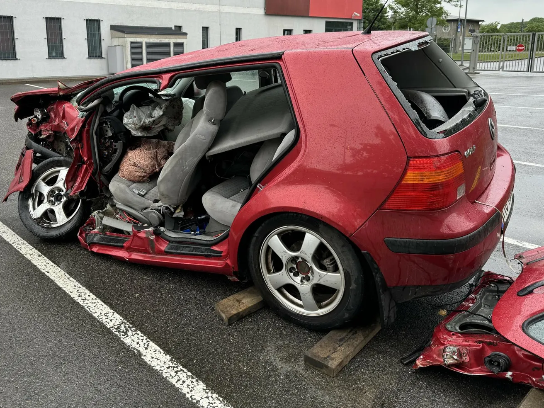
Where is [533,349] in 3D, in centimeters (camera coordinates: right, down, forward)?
(108, 60, 211)

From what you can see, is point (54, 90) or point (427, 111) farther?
point (54, 90)

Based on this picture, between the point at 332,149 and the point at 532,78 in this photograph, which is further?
the point at 532,78

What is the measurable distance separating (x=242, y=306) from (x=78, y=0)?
25247 millimetres

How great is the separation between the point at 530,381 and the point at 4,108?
47.7 feet

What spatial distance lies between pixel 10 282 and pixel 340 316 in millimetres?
2478

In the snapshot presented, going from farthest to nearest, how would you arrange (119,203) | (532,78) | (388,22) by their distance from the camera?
1. (388,22)
2. (532,78)
3. (119,203)

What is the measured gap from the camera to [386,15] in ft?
158

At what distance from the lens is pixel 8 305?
340 cm

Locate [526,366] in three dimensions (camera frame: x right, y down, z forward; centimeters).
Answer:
(113, 72, 227)

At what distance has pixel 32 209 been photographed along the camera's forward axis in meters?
4.46

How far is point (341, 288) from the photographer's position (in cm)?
279

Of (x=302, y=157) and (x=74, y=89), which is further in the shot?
(x=74, y=89)

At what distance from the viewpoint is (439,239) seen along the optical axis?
8.26ft

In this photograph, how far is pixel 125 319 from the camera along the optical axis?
10.7 ft

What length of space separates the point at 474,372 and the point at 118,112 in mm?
3177

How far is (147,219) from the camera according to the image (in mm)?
3820

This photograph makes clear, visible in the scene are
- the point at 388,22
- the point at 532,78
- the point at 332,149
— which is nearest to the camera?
the point at 332,149

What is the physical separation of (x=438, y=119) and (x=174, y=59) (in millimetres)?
1840

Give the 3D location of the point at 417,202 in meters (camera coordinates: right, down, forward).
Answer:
(0.71, -0.01, 2.49)

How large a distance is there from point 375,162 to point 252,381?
50.3 inches

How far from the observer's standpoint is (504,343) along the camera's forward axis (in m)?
2.31

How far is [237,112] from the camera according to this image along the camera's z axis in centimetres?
362
